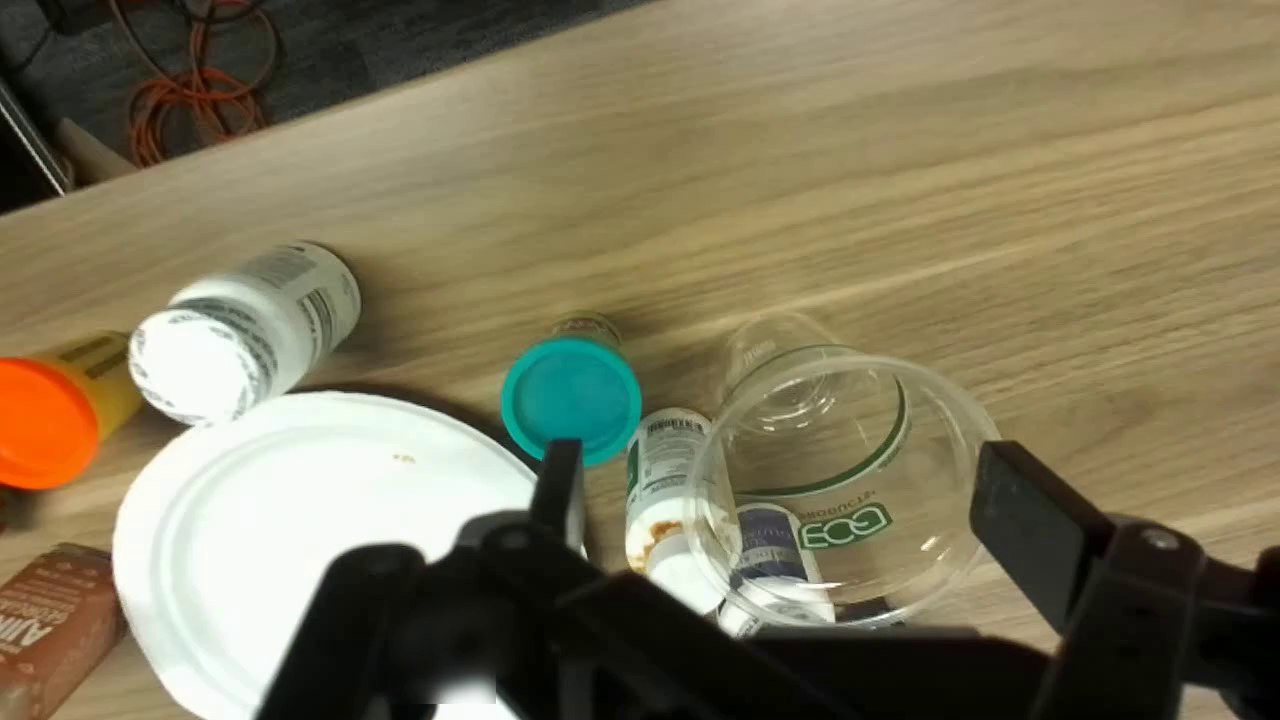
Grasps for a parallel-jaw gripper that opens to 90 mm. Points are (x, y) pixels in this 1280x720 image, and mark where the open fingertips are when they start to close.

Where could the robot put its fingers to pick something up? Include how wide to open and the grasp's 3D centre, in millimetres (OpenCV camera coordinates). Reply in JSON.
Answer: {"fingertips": [[485, 404], [674, 346]], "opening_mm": 80, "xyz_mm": [-26, 5, 291]}

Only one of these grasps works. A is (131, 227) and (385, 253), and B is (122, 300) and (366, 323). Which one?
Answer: B

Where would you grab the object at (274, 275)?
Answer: [[178, 252], [313, 408]]

